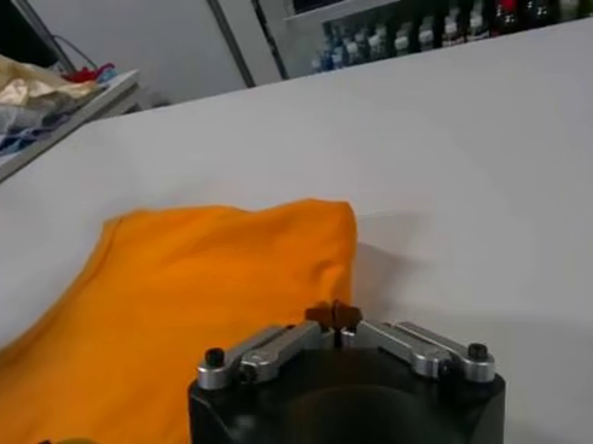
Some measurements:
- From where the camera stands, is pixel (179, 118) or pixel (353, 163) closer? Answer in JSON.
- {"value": "pixel (353, 163)"}
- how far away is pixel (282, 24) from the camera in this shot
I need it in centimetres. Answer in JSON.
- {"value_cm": 125.8}
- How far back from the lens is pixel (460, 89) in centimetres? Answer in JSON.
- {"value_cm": 38.4}
